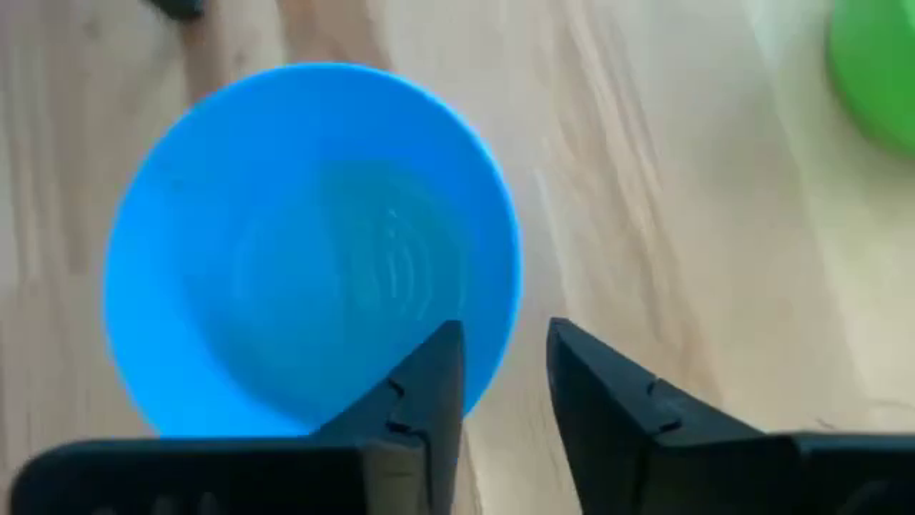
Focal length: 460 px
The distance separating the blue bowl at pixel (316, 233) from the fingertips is 3.5in.
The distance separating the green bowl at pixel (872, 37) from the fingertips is 6.1in.
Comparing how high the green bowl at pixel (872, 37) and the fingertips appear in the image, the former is higher.
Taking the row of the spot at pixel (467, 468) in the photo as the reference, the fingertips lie above it.
